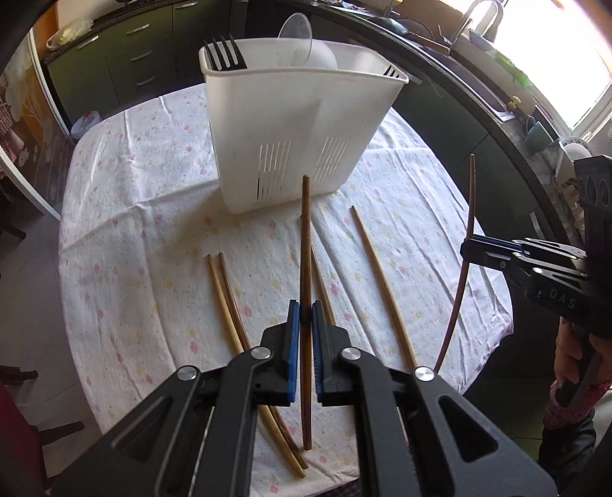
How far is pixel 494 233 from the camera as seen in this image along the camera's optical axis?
1.793 feet

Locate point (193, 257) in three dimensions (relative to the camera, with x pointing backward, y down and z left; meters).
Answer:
(-0.212, 0.006, 0.108)

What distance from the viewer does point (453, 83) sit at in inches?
16.16

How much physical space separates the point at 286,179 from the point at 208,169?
10.9cm

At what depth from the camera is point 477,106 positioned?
39.6cm

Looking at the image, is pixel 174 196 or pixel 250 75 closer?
pixel 250 75

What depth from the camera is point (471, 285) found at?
270mm

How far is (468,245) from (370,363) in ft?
0.465

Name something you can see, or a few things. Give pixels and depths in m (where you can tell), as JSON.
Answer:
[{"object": "tabletop", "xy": [153, 237], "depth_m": 0.209}, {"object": "dark chopstick", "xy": [305, 268]}]

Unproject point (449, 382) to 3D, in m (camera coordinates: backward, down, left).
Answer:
(-0.212, 0.160, -0.176)

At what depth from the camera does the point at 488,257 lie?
0.447 ft

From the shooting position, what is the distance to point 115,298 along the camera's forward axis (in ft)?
0.583

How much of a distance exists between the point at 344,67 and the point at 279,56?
0.188 ft

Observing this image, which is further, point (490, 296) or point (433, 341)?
point (490, 296)

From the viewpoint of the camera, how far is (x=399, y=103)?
1.969 ft

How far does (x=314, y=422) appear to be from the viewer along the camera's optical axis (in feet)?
0.578

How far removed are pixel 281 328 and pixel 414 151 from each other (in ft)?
1.201

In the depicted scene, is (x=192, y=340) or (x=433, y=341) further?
(x=433, y=341)
